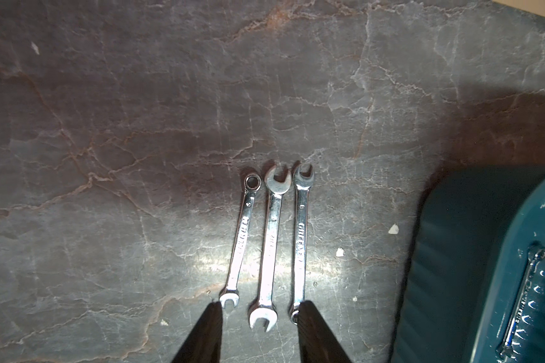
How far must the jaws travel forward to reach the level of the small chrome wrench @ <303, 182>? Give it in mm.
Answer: approximately 79 millimetres
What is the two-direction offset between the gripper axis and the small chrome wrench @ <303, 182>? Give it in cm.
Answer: right 3.1 centimetres and up 2.2 centimetres
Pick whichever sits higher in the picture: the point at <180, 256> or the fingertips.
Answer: the point at <180, 256>
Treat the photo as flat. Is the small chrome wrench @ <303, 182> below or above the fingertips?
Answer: above
